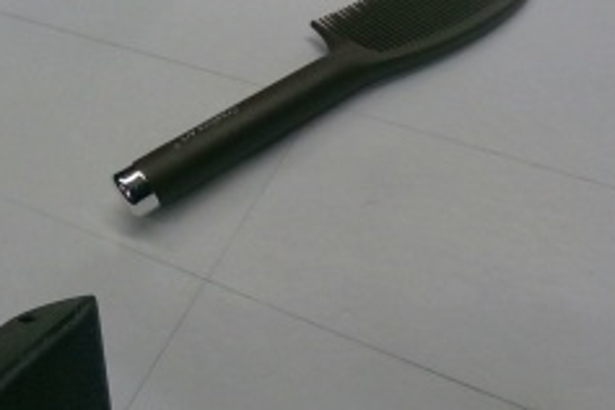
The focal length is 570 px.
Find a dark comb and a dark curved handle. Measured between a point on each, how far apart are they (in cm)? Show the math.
Dark comb: at (432, 11), depth ≈ 24.8 cm
Dark curved handle: at (167, 175), depth ≈ 20.4 cm
Offset in the image plane ≈ 13.2 cm
Depth offset = 24.8 − 20.4 = 4.4 cm
Distance = √(offset in the image plane² + depth offset²) = √(13.2² + 4.4²) = 13.9 cm
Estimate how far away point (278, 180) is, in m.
0.222
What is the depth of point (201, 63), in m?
0.255
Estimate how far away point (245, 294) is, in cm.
20.0
